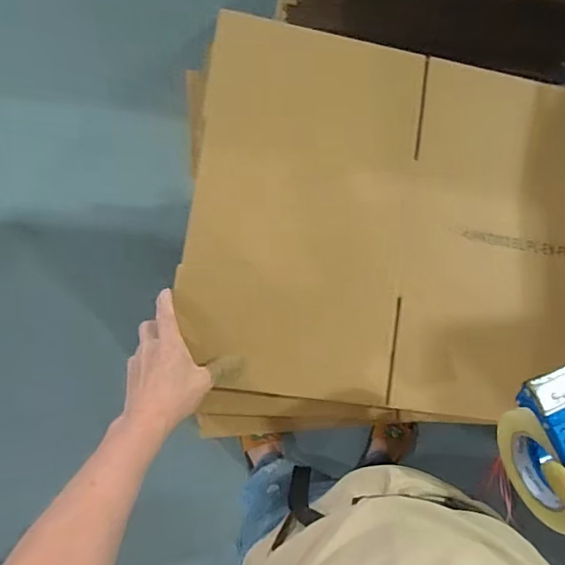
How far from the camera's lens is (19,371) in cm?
152.6

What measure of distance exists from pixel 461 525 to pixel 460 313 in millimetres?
305

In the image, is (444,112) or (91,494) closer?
(91,494)

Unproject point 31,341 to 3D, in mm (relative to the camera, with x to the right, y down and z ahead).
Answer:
(-687, 171, 1535)

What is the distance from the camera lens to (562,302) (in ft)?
2.004

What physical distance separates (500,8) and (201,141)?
0.659 metres

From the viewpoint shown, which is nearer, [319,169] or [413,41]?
[319,169]

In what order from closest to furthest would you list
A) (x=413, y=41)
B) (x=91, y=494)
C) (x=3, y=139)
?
1. (x=91, y=494)
2. (x=413, y=41)
3. (x=3, y=139)

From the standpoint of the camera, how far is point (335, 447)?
126.0 cm

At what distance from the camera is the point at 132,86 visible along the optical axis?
5.964 feet

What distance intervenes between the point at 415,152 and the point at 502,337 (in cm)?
26.9

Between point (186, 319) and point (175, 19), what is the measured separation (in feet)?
4.827

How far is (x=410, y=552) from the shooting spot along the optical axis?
351mm

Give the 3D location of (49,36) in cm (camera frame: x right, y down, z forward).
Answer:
(-68.8, -74.3, 171.8)

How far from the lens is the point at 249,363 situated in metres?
0.625

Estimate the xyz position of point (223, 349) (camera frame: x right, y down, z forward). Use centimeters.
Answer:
(-6.5, 8.1, 61.5)

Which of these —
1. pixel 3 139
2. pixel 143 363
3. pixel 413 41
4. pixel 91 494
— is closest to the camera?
pixel 91 494

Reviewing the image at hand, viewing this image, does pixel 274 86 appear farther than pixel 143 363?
Yes

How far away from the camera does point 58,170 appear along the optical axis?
1816 millimetres

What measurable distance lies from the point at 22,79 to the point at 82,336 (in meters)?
0.807

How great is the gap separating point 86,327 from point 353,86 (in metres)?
1.217

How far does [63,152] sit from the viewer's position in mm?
1825

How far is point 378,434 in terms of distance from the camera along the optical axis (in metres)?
1.263
